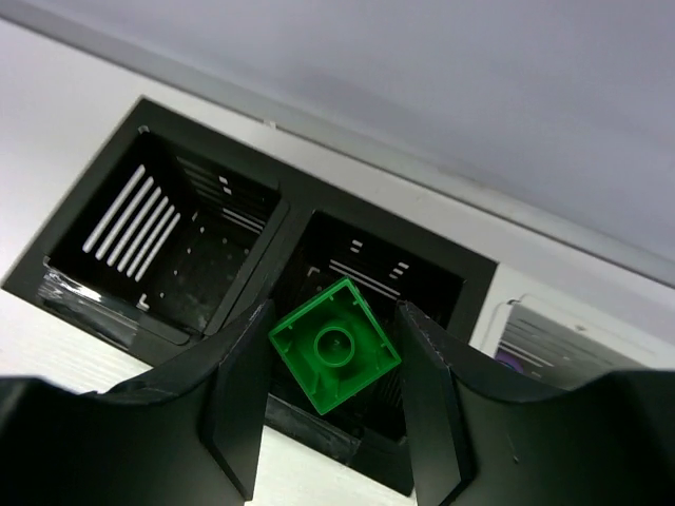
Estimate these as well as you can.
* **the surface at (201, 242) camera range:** 29.4 cm.
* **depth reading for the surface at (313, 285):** 28.4 cm.
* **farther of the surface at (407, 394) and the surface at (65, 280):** The surface at (65, 280).
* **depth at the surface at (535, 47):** 23.0 cm.
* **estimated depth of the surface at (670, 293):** 33.5 cm.
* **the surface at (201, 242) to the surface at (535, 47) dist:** 24.1 cm.
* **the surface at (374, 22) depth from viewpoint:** 25.7 cm.
